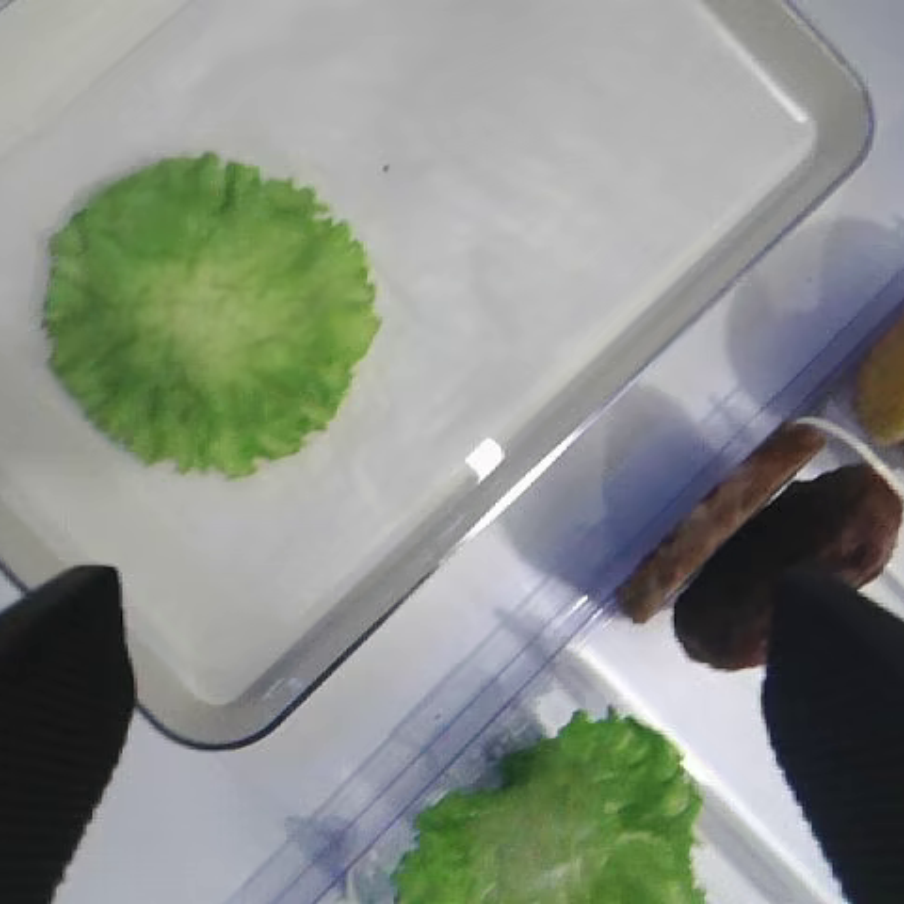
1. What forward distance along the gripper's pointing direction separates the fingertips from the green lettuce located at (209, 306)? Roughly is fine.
Approx. 9 in
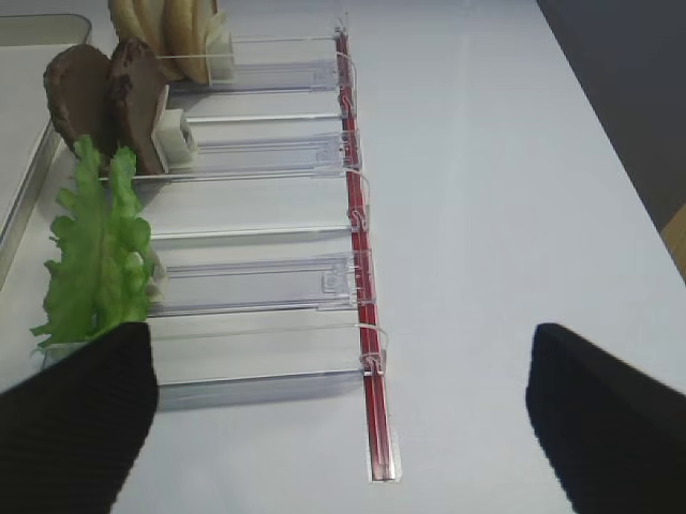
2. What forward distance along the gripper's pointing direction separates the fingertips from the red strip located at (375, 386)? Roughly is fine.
Approx. 5 in
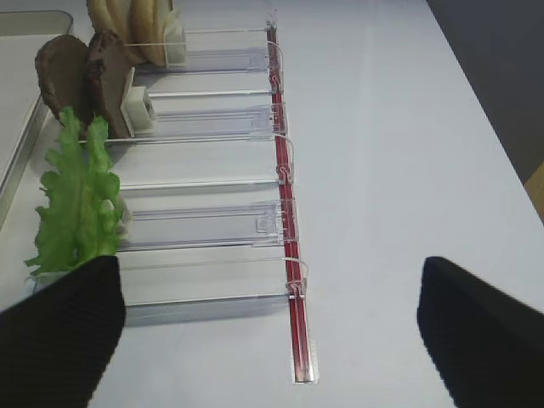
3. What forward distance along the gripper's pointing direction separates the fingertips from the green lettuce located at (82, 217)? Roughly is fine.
Approx. 5 in
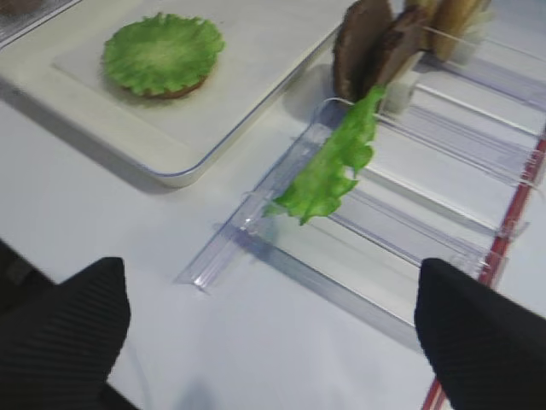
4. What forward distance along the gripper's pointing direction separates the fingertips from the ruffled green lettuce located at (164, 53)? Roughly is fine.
Approx. 13 in
